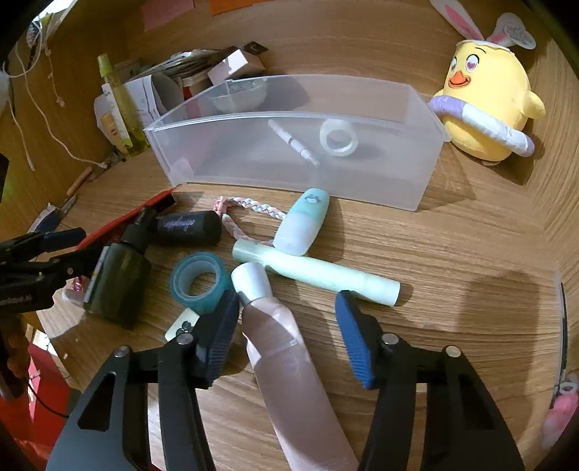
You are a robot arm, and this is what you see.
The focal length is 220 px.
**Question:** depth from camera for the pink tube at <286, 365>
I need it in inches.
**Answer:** 3.5 in

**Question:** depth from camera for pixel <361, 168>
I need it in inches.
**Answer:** 6.0 in

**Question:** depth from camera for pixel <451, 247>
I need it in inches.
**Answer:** 5.5 in

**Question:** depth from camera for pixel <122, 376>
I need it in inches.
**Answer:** 1.9 in

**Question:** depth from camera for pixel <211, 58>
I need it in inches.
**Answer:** 9.7 in

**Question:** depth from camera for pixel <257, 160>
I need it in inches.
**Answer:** 6.9 in

